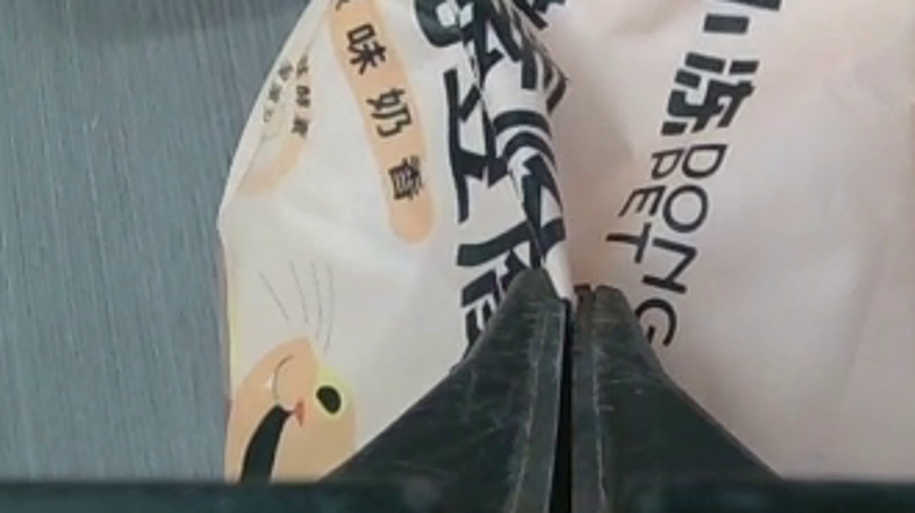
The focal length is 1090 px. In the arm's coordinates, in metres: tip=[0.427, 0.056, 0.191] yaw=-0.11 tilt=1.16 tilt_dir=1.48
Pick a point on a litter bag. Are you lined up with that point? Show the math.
Litter bag: at (816, 4)
Spot straight below the gripper: (596, 411)
Error right in the picture ~ 0.037 m
Error up in the picture ~ 0.048 m
Picture right, in the arm's axes = (cos(yaw), sin(yaw)) = (cos(-0.11), sin(-0.11)) = (0.994, -0.110)
Picture up, in the arm's axes = (-sin(yaw), cos(yaw)) = (0.110, 0.994)
Move = error right * picture right + error up * picture up = 0.037 * (0.994, -0.110) + 0.048 * (0.110, 0.994) = (0.042, 0.044) m
New position = tip + move = (0.427, 0.056) + (0.042, 0.044) = (0.469, 0.100) m
Distance to move = sqrt(0.042**2 + 0.044**2) = 0.061 m
Lined up (within 0.02 m)? 0.061 >= 0.02, so no
